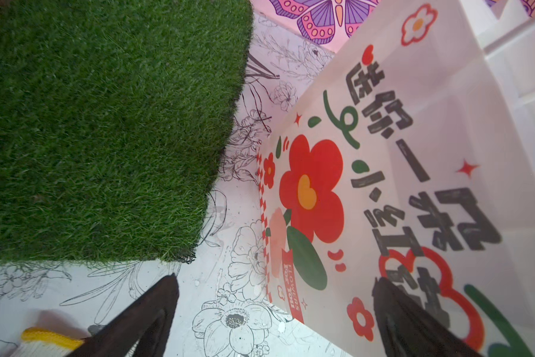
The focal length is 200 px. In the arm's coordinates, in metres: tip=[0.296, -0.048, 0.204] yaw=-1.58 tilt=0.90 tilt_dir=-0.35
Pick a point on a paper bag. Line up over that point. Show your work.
Paper bag: pixel (401, 192)
Going straight down, the gripper lands at: (218, 267)
Error right in the picture ≈ 0.064 m
Error up in the picture ≈ 0.044 m
Picture right, in the arm's axes = (cos(yaw), sin(yaw)) = (cos(-1.58), sin(-1.58)) = (-0.009, -1.000)
Picture up, in the arm's axes = (-sin(yaw), cos(yaw)) = (1.000, -0.009)
Move = error right × picture right + error up × picture up = 0.064 × (-0.009, -1.000) + 0.044 × (1.000, -0.009) = (0.043, -0.064) m
New position = tip + move = (0.296, -0.048) + (0.043, -0.064) = (0.339, -0.112) m
Distance to move = √(0.043² + (-0.064)²) = 0.077 m
Lined up before moving (within 0.02 m)? 0.077 ≥ 0.02, so no
